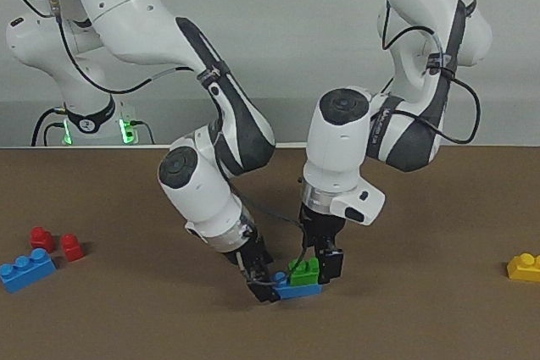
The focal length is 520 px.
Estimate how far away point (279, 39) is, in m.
1.73
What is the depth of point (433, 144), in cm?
76.7
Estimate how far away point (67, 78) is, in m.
1.18
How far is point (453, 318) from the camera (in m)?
0.98
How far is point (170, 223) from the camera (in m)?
1.10
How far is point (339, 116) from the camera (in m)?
0.71
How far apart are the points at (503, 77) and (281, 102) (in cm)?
80.8
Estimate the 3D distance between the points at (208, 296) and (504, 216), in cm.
66.2
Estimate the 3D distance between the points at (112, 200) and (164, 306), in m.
0.30
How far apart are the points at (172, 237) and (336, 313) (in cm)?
37.1
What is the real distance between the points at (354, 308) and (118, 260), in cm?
47.8
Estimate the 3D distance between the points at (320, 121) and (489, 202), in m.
0.60
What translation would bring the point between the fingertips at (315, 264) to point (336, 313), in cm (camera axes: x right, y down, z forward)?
4.2, 9.4, 1.1
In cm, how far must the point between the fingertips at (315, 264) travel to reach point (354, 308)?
11.7
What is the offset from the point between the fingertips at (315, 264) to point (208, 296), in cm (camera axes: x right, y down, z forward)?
-20.3, 6.1, 2.5
